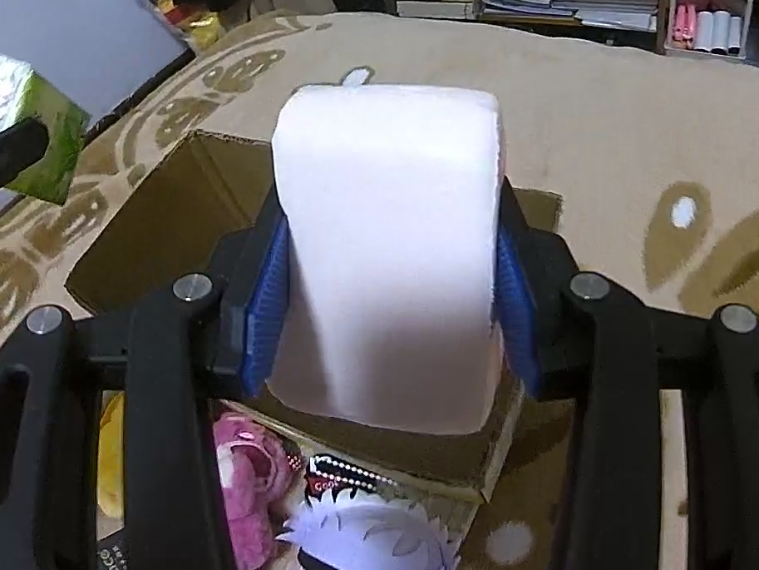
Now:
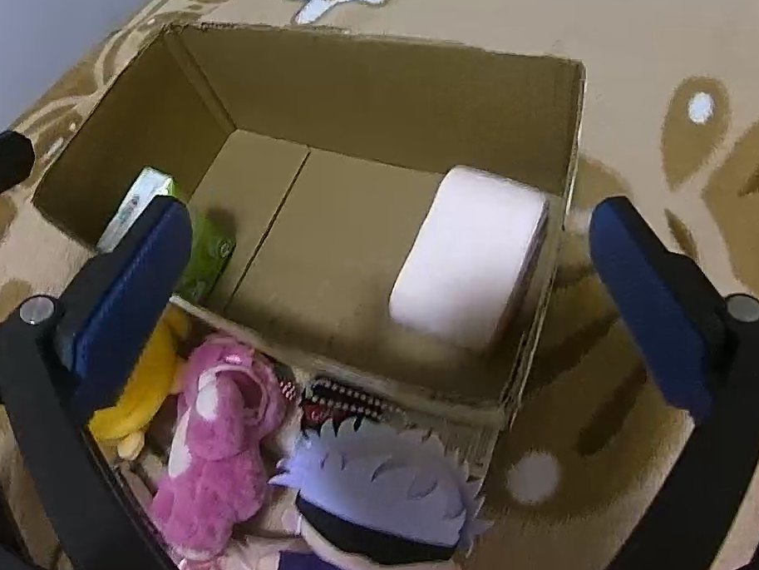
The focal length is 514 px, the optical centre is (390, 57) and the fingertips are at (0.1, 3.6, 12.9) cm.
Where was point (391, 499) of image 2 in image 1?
[379, 556]
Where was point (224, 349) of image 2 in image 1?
[239, 426]
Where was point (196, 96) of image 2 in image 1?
[216, 198]
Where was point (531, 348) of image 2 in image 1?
[505, 439]
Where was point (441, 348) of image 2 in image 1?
[429, 430]
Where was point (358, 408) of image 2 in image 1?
[355, 481]
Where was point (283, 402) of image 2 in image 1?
[290, 472]
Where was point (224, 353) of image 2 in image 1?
[238, 429]
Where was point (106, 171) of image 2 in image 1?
[133, 264]
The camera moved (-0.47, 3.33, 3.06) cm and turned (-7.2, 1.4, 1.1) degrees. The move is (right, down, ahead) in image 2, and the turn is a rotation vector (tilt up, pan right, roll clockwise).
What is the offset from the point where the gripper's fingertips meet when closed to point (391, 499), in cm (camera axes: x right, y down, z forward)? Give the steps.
Match in image 1: (379, 556)
Lens distortion: too large to triangulate
Depth ≈ 13.4 cm
Right of the camera ≈ 0.0 cm
Down from the camera ≈ 15.9 cm
From the fingertips = (right, down, depth) - fingertips = (0.0, 15.9, 13.4) - (0.1, 3.6, 12.9) = (-0.1, 12.3, 0.5) cm
Between the fingers? no
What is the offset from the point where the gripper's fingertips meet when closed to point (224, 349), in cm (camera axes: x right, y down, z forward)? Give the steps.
Match in image 1: (239, 426)
Lens distortion: too large to triangulate
Depth ≈ 21.1 cm
Right of the camera ≈ -8.0 cm
Down from the camera ≈ 14.1 cm
From the fingertips = (right, down, depth) - fingertips = (-8.0, 14.1, 21.1) - (0.1, 3.6, 12.9) = (-8.1, 10.5, 8.2) cm
Between the fingers? no
